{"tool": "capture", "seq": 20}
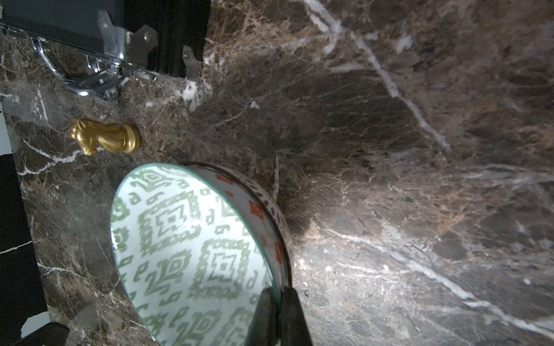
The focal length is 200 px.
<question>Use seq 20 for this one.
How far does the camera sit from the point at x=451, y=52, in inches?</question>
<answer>Estimated at 4.4 inches.</answer>
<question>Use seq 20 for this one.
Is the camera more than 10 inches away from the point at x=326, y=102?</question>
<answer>no</answer>
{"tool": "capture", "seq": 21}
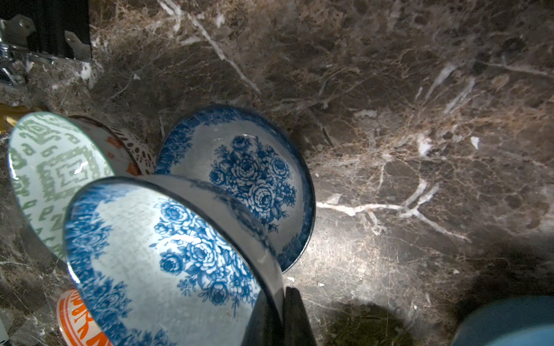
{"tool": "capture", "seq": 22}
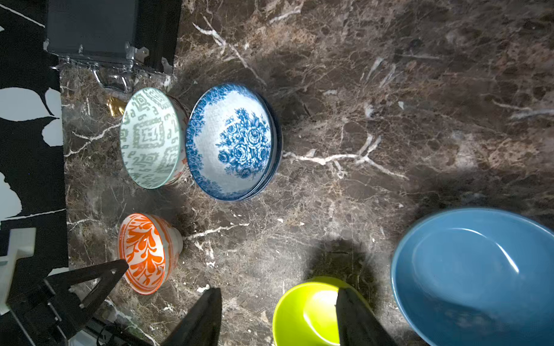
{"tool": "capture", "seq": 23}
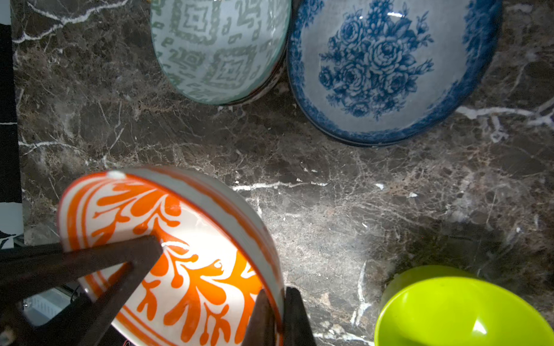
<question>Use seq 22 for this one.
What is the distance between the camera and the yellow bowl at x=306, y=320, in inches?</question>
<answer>Looks like 9.5 inches.</answer>
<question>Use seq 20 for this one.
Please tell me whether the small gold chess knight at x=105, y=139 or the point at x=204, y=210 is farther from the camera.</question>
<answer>My answer is the small gold chess knight at x=105, y=139.</answer>
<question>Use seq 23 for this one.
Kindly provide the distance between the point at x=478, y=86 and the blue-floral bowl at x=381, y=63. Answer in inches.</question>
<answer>Approximately 3.3 inches.</answer>
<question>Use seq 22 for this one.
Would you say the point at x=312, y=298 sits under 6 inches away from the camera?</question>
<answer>no</answer>
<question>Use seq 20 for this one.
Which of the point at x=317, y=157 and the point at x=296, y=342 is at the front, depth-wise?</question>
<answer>The point at x=296, y=342 is in front.</answer>
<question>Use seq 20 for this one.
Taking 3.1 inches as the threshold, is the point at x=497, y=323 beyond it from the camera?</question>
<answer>yes</answer>
